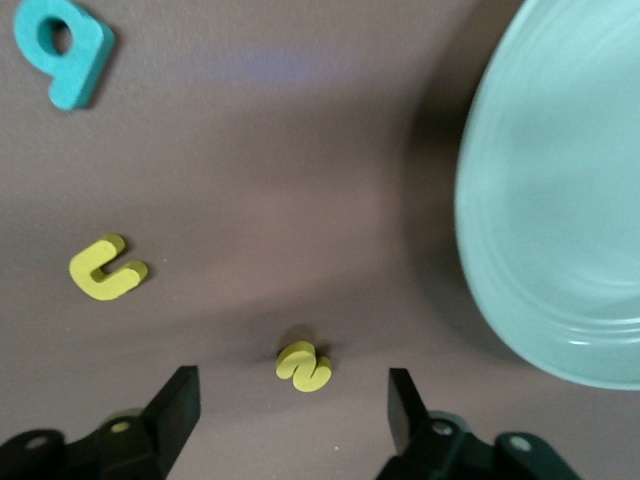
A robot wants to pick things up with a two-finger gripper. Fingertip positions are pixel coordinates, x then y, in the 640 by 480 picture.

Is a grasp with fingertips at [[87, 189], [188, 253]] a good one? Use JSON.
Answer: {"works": false, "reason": "misses"}

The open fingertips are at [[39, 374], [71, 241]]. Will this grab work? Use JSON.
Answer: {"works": false, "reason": "slips"}

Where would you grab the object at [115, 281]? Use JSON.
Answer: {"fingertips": [[67, 293], [152, 240]]}

